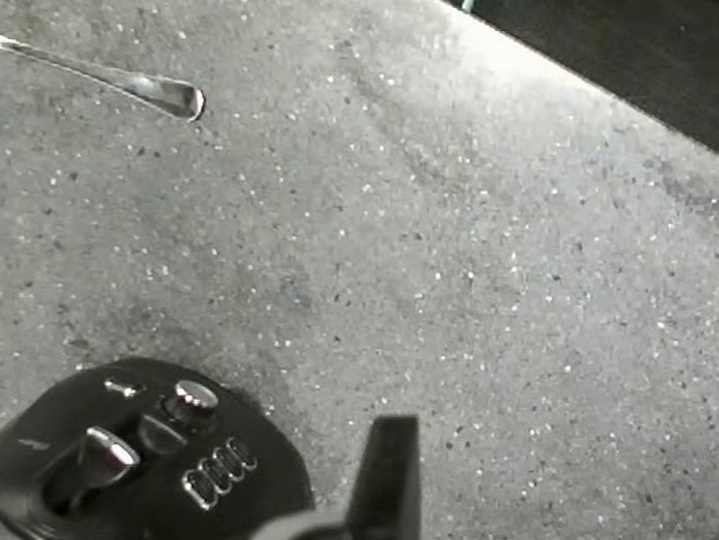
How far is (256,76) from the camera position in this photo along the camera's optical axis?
570 millimetres

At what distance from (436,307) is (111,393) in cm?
17.6

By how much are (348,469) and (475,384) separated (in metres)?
0.093

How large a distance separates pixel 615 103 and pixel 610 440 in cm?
18.2

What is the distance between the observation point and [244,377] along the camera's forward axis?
59.1 cm

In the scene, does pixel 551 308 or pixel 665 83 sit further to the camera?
pixel 665 83

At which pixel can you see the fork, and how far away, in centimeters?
(65,61), 60.2 centimeters

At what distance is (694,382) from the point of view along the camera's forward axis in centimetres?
51.4

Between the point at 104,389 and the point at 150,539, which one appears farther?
the point at 104,389

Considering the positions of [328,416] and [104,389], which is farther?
[328,416]

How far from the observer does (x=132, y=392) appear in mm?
526

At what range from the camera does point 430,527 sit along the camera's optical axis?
22.28 inches

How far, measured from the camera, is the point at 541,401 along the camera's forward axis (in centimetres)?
53.9

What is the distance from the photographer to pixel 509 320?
0.541 metres

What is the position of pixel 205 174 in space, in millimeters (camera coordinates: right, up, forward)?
(-85, 53, 584)

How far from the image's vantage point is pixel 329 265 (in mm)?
568

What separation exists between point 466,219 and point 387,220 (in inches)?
1.74

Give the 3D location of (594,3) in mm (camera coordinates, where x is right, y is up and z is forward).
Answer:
(361, 408, 1514)
